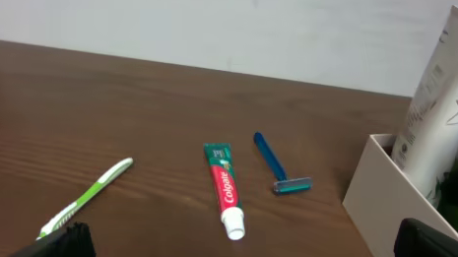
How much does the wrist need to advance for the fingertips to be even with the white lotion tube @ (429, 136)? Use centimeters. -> 14.1
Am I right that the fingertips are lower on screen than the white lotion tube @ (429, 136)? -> yes
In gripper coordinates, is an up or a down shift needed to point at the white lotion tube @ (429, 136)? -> down
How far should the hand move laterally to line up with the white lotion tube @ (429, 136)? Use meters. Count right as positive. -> 0.146
